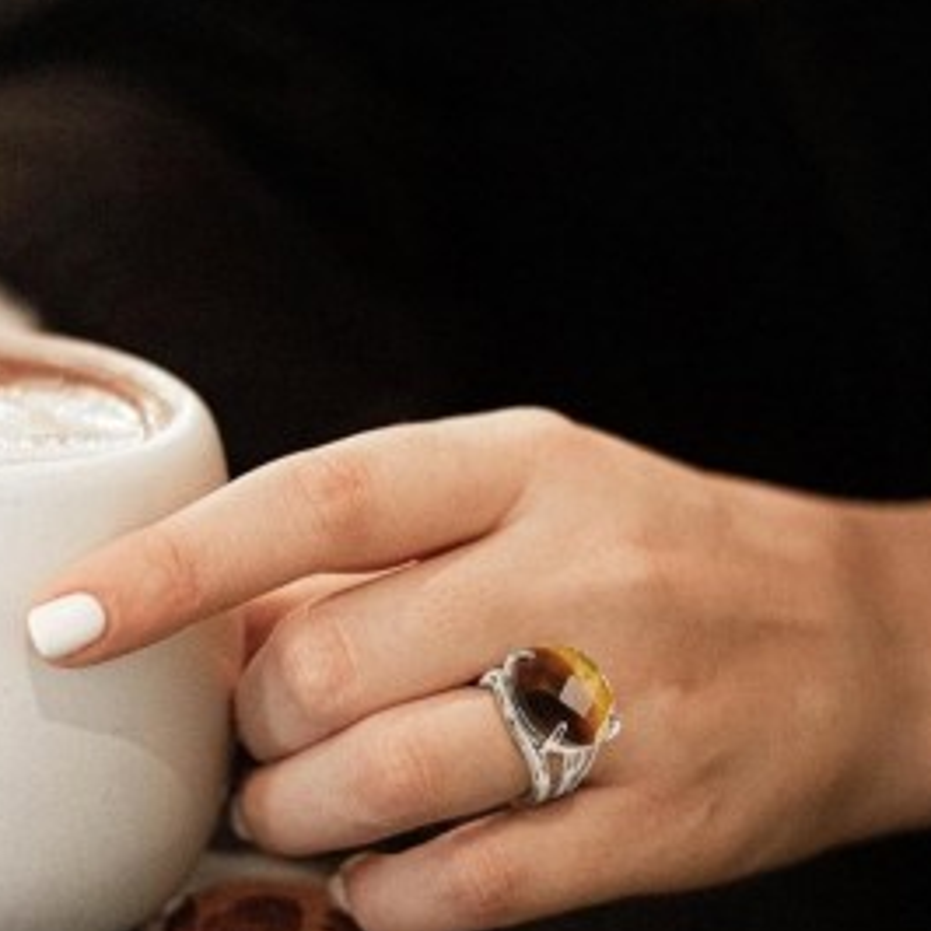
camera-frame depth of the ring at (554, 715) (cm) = 49
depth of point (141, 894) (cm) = 48
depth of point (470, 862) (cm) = 49
